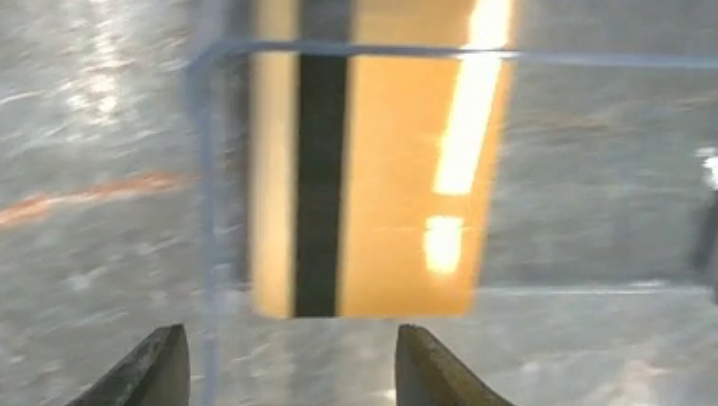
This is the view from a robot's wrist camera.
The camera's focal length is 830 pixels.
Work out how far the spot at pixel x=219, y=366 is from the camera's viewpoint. 242 millimetres.
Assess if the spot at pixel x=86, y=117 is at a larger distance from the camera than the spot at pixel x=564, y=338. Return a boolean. False
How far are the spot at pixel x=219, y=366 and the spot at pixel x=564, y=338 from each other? 104 millimetres.
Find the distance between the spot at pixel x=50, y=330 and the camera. 229 millimetres.
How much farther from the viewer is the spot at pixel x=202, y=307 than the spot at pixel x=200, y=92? 31 millimetres.
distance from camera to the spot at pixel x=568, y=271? 238 millimetres.
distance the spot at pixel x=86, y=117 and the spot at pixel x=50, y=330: 68 millimetres.
